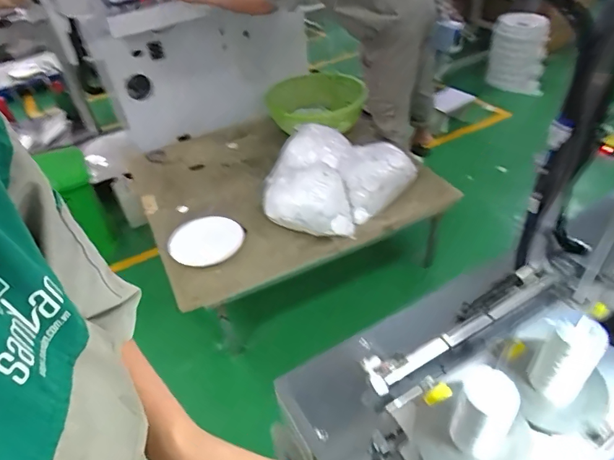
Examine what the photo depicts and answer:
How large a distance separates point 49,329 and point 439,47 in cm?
238.7

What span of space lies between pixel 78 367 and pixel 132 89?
2.166 m

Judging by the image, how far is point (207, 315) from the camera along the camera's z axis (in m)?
1.629

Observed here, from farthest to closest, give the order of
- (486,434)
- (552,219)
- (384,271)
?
(384,271), (552,219), (486,434)

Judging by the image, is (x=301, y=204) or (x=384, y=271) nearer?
(x=301, y=204)

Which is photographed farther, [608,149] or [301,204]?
[301,204]

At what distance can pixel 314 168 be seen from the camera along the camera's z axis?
5.024 ft

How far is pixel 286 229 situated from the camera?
4.961 ft

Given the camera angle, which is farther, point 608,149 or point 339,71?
point 339,71

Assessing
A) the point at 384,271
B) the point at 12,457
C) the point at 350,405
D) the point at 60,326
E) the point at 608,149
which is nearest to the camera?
the point at 12,457

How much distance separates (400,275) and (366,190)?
18.09 inches

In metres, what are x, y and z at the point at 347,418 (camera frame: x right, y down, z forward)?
(0.062, 0.287, 0.659)

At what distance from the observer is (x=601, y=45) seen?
1.714 ft

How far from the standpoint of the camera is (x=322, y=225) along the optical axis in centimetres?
138.4

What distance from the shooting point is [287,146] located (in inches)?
66.73

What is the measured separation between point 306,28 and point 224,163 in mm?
1324

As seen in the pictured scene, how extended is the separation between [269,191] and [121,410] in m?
1.355

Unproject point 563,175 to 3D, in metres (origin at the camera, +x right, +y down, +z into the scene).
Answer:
(0.369, -0.078, 0.625)

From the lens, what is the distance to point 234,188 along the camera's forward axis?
5.723 feet

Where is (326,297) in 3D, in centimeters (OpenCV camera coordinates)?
(7.6, 26.3, 170.5)

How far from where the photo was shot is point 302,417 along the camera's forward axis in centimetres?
68.0

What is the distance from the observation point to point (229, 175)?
1828 millimetres

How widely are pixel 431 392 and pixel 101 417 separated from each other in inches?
15.87
